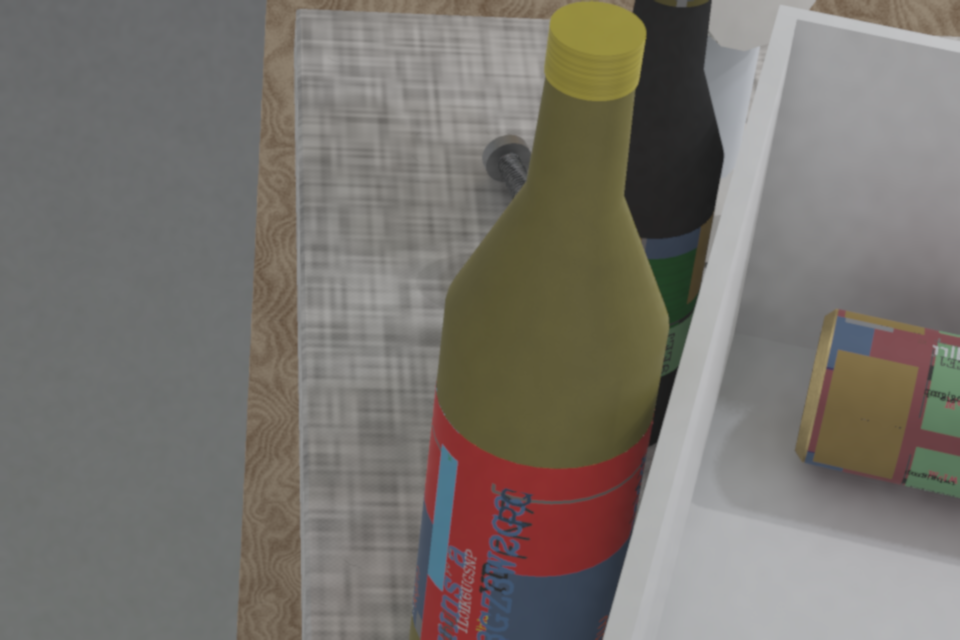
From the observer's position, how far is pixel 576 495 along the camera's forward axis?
0.894 m

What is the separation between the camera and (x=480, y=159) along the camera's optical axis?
126.9 cm

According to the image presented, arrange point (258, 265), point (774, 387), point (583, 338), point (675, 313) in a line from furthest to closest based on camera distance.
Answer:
point (258, 265)
point (774, 387)
point (675, 313)
point (583, 338)

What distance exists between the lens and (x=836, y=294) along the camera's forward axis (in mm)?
1155

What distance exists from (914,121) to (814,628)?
0.704 ft

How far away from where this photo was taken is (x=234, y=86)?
2608 millimetres

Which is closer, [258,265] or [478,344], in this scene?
[478,344]

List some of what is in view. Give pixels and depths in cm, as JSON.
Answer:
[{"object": "bottle", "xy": [547, 371], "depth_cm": 86.0}]

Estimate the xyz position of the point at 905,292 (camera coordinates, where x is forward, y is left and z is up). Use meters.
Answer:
(1.146, -0.184, 0.012)

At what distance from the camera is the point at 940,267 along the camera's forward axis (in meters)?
1.133

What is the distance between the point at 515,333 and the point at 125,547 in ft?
4.247

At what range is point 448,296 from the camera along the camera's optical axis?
0.889 metres

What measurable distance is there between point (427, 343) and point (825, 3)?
1.793 ft

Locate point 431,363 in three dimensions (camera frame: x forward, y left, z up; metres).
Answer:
(1.150, 0.021, -0.019)

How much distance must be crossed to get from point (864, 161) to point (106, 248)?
1.380 meters

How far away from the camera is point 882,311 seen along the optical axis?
3.789 feet

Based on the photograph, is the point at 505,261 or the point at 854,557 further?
the point at 854,557

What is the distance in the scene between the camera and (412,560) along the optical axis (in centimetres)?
105.7
